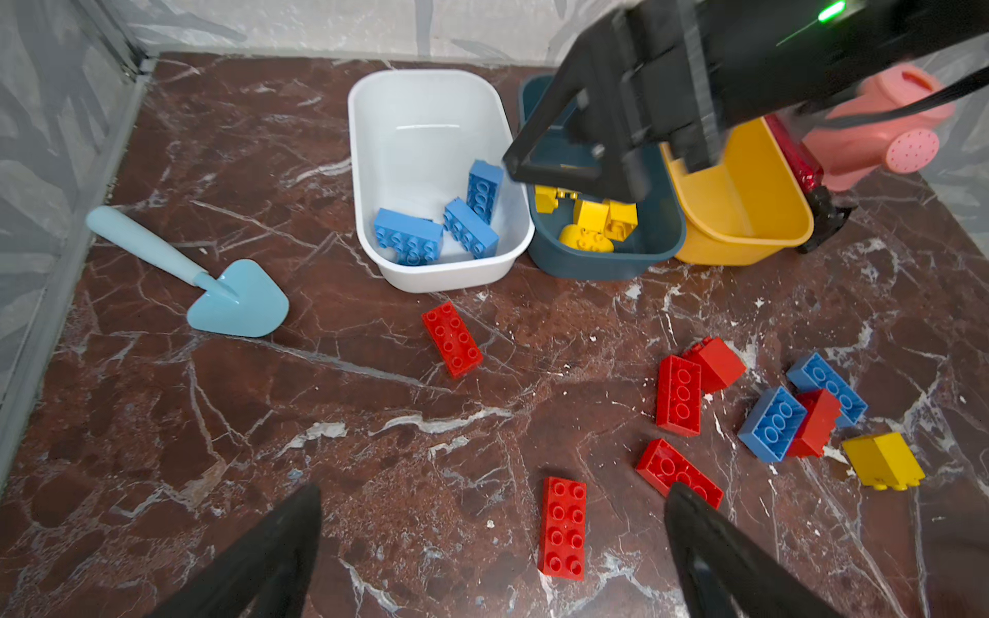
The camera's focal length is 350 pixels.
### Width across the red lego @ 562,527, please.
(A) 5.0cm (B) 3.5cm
B

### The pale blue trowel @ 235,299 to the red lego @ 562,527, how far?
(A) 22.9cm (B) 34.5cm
B

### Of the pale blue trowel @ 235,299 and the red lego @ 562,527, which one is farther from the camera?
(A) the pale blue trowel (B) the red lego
A

